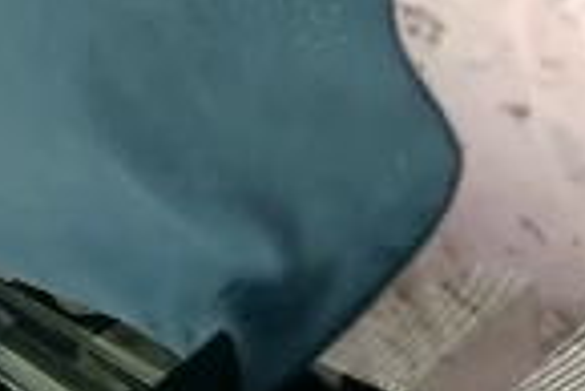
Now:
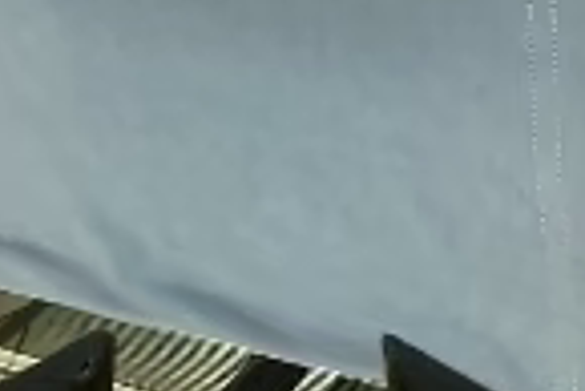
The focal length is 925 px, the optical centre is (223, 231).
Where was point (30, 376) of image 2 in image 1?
on the gripper
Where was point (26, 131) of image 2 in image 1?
out of view
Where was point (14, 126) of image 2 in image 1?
out of view
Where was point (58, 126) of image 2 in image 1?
out of view
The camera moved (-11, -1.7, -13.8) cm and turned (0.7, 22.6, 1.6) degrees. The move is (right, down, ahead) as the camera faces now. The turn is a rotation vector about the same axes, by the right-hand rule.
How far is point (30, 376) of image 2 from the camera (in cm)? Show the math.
Same point in image 1: it moves with the camera, so can't triangulate
Depth: about 14.0 cm
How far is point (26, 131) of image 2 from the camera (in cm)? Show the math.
Same point in image 1: out of view, so can't triangulate
Depth: about 36.2 cm
